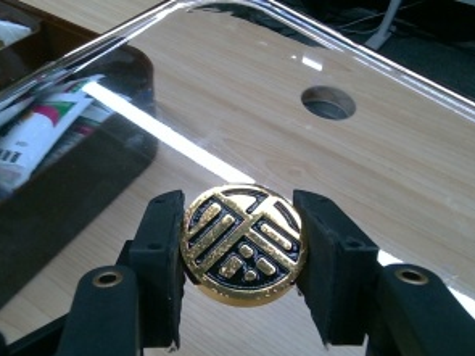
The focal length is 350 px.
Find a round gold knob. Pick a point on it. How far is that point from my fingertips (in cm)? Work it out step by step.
Where the fingertips would meet: pixel (236, 220), depth ≈ 11.2 cm
Round gold knob: pixel (243, 247), depth ≈ 9.0 cm
Forward = object depth - fingertip depth = 9.0 - 11.2 = -2.2 cm
Right of the fingertips ≈ 0.0 cm
Down from the fingertips ≈ 0.5 cm
Straight-line distance = sqrt(forward^2 + right^2 + down^2) = sqrt((-2.2)^2 + 0.0^2 + 0.5^2) = 2.3 cm
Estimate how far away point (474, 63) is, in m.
1.628
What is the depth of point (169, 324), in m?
0.074
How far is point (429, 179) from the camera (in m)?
0.268
